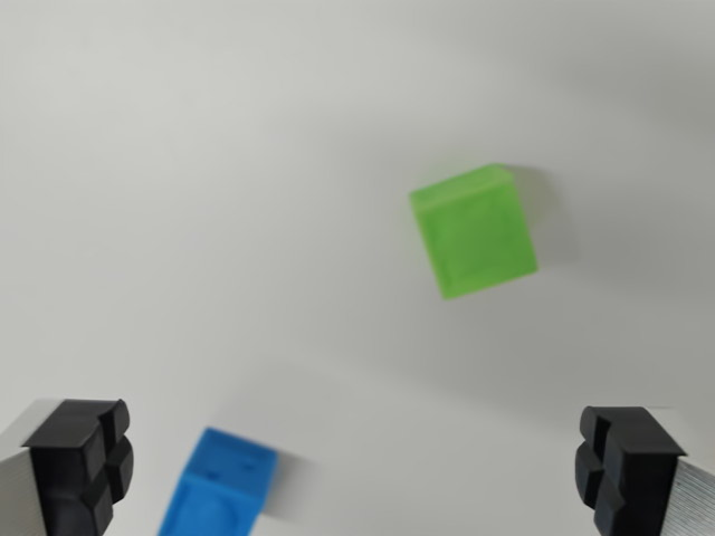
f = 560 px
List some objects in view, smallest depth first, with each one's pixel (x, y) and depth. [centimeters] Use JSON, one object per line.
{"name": "green block", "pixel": [473, 225], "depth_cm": 30.5}
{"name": "blue block", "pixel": [222, 488], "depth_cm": 35.4}

